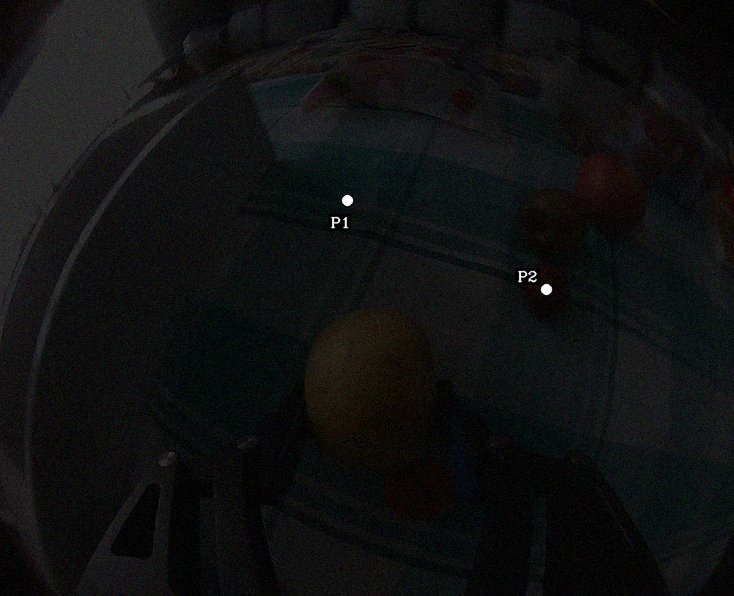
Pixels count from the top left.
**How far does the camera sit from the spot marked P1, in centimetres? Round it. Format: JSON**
{"answer_cm": 19}

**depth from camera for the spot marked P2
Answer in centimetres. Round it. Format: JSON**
{"answer_cm": 13}

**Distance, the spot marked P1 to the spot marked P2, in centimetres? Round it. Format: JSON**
{"answer_cm": 15}

